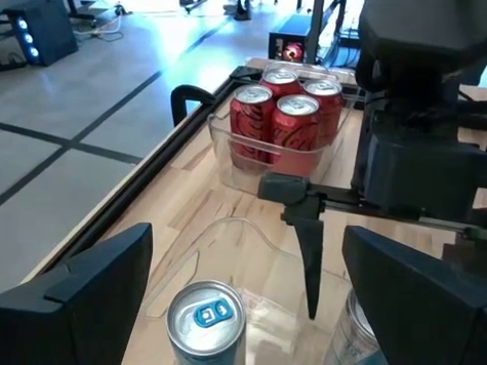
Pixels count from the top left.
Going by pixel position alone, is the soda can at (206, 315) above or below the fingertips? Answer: below
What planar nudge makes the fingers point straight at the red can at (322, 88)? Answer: right by 14 centimeters, up by 2 centimeters
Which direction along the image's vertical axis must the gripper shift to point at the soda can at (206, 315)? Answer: down
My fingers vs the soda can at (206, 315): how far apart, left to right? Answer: left by 2 centimeters
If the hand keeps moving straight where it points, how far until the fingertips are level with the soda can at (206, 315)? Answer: 8 centimeters
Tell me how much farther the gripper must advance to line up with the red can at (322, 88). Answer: 40 centimeters
